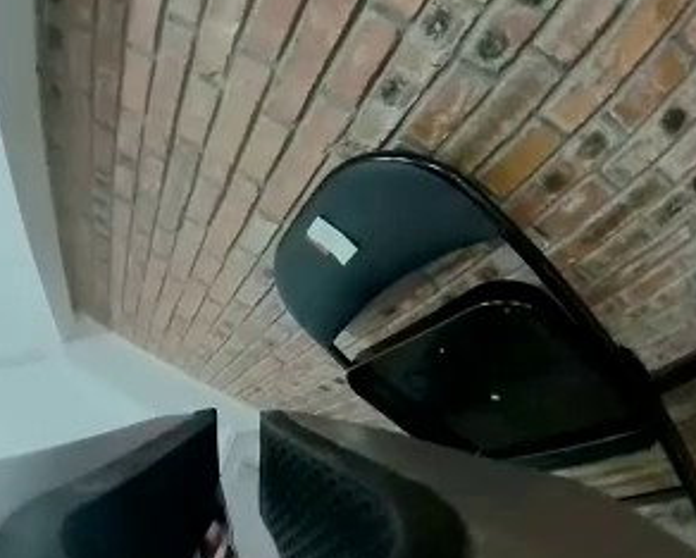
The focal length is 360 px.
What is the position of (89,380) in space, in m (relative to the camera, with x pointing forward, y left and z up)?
(1.112, 0.941, -0.419)

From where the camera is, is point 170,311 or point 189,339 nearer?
point 170,311

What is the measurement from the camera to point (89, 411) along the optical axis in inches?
42.45

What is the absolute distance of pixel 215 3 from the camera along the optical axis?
1.096ft

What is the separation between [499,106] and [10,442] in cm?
165.5

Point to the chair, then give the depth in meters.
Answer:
(487,337), 0.505 meters

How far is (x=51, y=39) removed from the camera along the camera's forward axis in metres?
0.359

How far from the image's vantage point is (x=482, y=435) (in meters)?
0.687

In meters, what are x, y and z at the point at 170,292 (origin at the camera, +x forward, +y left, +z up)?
(0.853, 0.451, -0.042)

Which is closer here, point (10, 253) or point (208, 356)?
point (10, 253)

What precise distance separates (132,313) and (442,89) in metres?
1.074

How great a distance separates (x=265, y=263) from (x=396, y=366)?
0.302 metres

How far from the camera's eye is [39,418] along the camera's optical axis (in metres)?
0.974

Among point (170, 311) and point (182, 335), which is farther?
point (182, 335)

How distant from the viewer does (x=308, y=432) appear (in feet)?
0.313

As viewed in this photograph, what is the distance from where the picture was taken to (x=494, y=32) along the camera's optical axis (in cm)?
33.6

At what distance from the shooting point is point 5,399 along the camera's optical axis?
925 mm

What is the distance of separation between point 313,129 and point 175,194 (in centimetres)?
30.4
